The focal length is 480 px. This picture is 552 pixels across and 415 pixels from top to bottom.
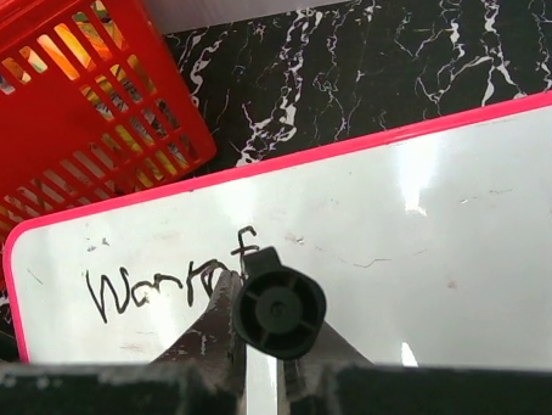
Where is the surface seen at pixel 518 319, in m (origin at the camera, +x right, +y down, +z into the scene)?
(0.096, 0.044, 0.187)

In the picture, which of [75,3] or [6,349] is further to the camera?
[75,3]

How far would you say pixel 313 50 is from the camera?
0.559 m

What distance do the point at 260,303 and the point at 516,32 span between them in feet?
1.596

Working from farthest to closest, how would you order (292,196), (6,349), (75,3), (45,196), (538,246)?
(45,196), (75,3), (6,349), (292,196), (538,246)

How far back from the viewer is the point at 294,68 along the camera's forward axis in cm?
55.3

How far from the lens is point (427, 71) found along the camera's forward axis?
47.6cm

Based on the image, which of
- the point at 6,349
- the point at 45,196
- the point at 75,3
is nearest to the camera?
the point at 6,349

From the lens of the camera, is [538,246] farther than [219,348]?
Yes

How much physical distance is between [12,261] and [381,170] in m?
0.220

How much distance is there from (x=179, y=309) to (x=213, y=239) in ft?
0.136

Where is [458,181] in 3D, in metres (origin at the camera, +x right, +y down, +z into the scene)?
(0.075, -0.010, 0.196)

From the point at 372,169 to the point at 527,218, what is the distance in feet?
0.210

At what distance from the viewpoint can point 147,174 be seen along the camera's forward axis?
0.488 metres

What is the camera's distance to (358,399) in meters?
0.039

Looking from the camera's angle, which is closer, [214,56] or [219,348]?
[219,348]

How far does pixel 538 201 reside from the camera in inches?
7.32

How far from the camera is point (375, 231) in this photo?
0.681 ft

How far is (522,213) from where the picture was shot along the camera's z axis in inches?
7.40

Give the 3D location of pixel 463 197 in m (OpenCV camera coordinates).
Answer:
(0.077, -0.004, 0.195)

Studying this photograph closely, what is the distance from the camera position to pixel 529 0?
0.477 metres

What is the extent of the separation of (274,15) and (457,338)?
53.2cm

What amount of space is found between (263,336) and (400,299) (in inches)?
5.50
